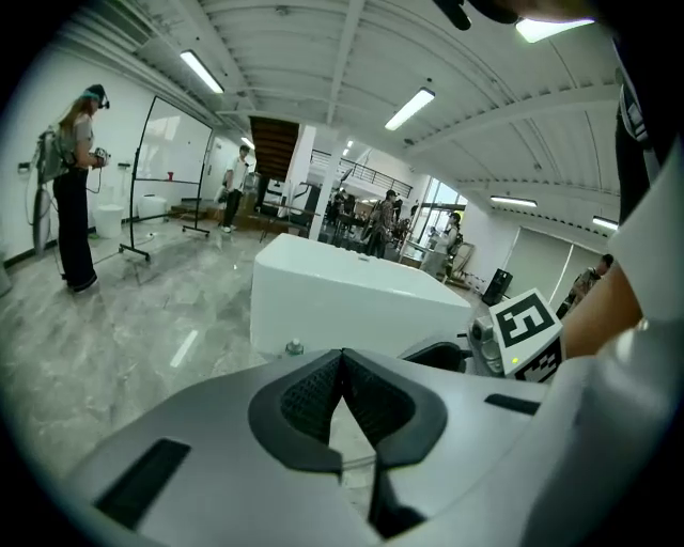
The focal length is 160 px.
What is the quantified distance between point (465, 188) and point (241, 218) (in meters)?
5.872

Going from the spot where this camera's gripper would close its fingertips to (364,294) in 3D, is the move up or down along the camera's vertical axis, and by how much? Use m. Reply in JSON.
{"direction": "down", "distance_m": 0.068}

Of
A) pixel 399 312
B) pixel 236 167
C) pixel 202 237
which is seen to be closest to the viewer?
pixel 399 312

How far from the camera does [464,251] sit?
5215mm

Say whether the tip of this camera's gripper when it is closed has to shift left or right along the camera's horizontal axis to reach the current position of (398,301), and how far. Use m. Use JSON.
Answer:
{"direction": "right", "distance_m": 0.312}

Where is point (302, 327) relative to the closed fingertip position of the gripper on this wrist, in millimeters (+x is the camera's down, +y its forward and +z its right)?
(253, 718, -211)

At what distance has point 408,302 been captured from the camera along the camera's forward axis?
884mm

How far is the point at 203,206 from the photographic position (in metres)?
3.165

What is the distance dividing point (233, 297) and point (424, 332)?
5.015 ft

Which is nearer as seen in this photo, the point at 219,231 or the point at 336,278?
the point at 336,278

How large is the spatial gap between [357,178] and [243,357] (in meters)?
6.822

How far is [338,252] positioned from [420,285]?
2.247 ft

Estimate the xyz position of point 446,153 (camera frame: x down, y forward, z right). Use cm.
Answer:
(-257.7, 271.3, 231.0)

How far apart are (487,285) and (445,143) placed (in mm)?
4419

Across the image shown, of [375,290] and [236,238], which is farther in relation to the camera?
[236,238]

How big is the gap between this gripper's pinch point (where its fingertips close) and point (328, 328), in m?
0.794

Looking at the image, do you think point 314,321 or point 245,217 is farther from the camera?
point 245,217

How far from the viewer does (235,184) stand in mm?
2639

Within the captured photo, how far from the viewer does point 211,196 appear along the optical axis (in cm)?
411.2

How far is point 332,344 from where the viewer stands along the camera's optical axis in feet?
2.984

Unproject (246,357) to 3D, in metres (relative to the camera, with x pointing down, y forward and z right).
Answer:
(0.505, 0.793, -0.547)

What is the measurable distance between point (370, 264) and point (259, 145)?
16.266ft

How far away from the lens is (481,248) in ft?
15.207

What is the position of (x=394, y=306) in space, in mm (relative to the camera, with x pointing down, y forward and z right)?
(201, 874, 304)

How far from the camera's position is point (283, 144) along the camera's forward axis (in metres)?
3.658

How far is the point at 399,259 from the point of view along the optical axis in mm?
4331

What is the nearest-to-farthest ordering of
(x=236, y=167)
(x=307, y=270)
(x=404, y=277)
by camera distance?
(x=307, y=270) → (x=404, y=277) → (x=236, y=167)
